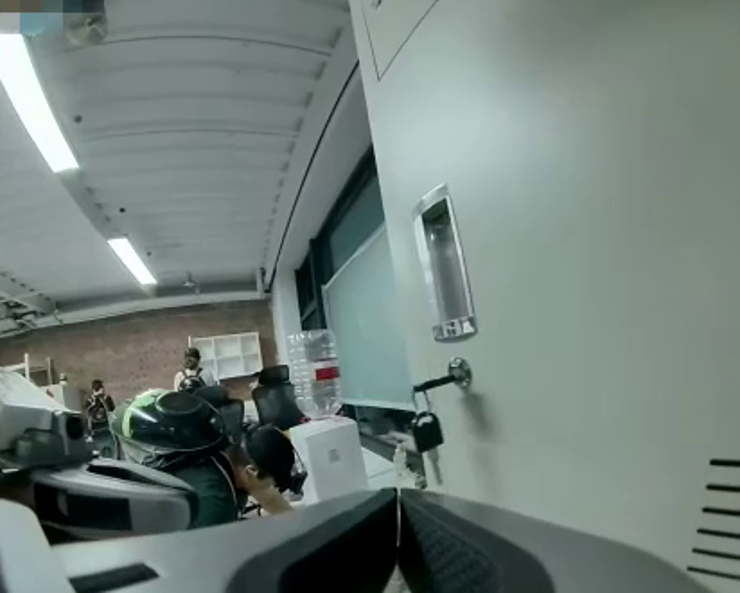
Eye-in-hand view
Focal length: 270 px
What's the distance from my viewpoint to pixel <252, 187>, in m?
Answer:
2.535 m, roughly.
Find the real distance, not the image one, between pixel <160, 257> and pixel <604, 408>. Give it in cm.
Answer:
They're about 420.4 cm apart.
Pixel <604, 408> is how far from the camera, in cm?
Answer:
Approximately 8.8 cm.
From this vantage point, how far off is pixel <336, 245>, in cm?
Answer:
Depth: 271.8 cm.
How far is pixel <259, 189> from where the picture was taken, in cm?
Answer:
258.9 cm or so.
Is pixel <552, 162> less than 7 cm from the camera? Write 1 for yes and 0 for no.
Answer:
0
